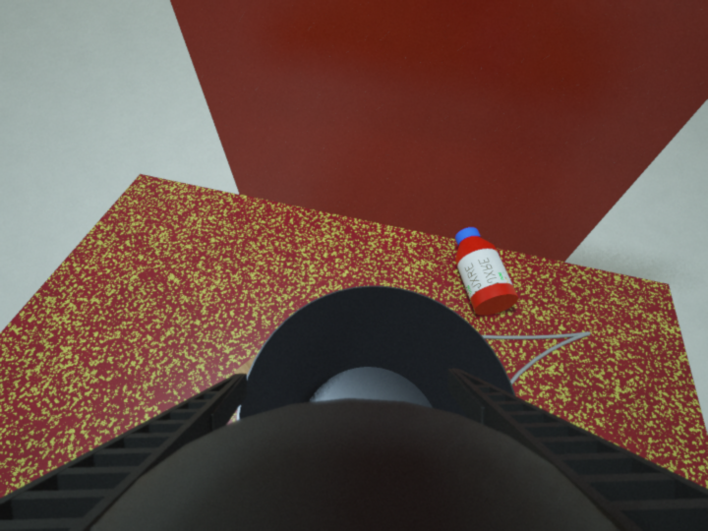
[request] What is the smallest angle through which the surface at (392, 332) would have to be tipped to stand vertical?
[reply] 8 deg
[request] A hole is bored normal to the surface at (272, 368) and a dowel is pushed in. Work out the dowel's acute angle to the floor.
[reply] 3 deg
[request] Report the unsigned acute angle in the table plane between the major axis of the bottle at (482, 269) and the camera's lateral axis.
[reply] 81 deg
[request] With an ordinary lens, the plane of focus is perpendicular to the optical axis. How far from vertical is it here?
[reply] 56 deg
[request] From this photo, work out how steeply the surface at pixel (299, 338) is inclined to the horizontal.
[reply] 86 deg
